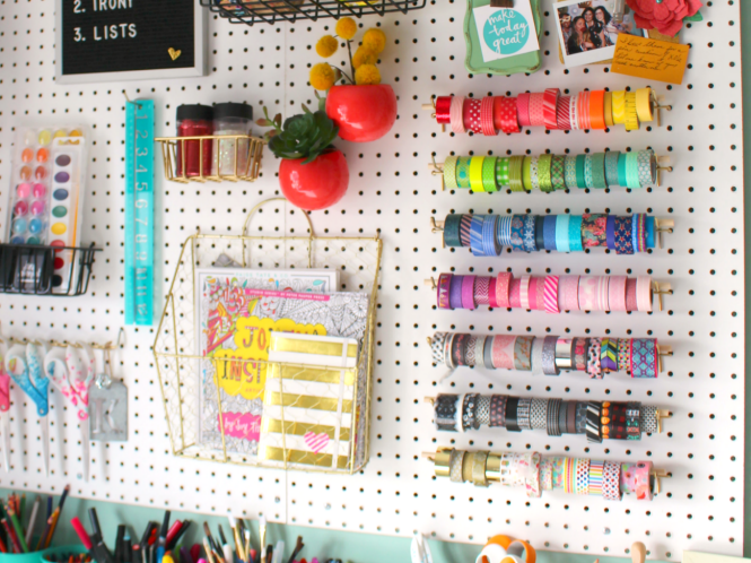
**If you measured straight from the gold striped notebook at (311, 400) to the gold wire magazine holder at (258, 356) with a ruler, what would you get?**
It comes to 0.3ft.

**What's the spatial distance between point (460, 561) and point (178, 260)?**
They're about 1.9ft apart.

**What depth does the camera see the gold wire magazine holder at (258, 356) at?**
5.3ft.

**what's the real distance point (188, 427) to point (267, 332)**
0.6ft or so.

